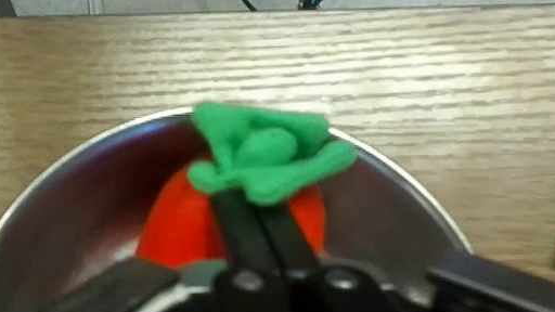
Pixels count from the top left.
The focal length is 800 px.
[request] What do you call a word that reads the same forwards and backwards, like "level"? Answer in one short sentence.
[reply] It is called a palindrome.
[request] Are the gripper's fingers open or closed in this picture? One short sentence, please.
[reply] The gripper looks closed, with its two dark fingers together.
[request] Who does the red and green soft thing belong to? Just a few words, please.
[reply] Can't tell from the photo.
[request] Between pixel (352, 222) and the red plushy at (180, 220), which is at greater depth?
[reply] pixel (352, 222)
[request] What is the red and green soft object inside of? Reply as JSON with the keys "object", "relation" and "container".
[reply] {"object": "red and green soft object", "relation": "in", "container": "metal bowl"}
